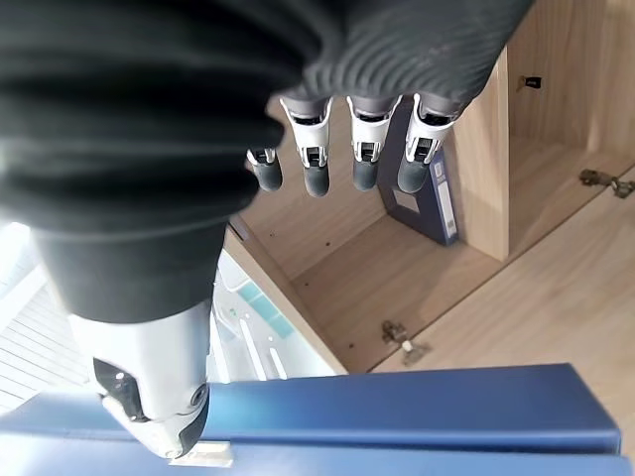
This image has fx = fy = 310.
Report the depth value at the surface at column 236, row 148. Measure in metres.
0.062 metres
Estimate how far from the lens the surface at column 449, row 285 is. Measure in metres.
0.604 metres
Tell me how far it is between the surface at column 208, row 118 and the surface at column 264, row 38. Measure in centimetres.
1.7 centimetres
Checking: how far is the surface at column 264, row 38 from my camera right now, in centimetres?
5.4 centimetres
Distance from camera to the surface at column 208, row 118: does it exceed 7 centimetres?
no
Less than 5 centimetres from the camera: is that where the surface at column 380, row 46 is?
no
